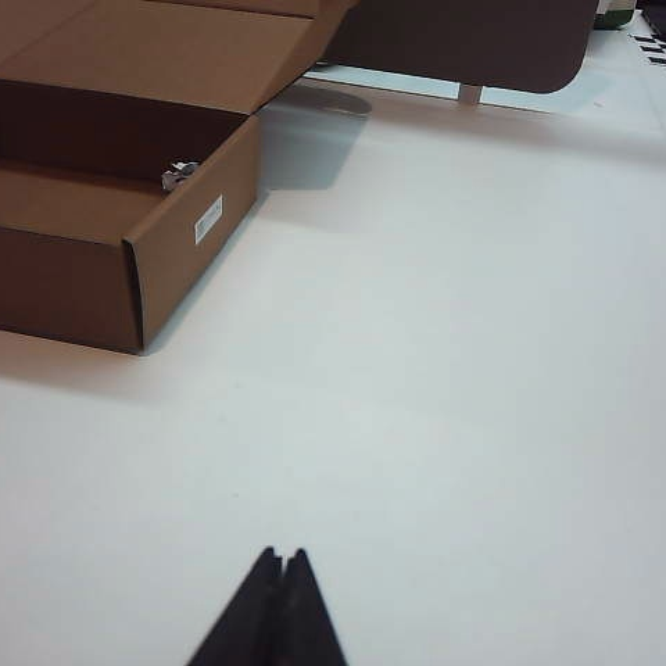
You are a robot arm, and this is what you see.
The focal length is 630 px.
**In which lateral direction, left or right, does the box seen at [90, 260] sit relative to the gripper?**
left

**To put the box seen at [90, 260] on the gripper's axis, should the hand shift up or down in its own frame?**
down

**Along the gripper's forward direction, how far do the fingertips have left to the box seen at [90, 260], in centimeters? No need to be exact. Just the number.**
19

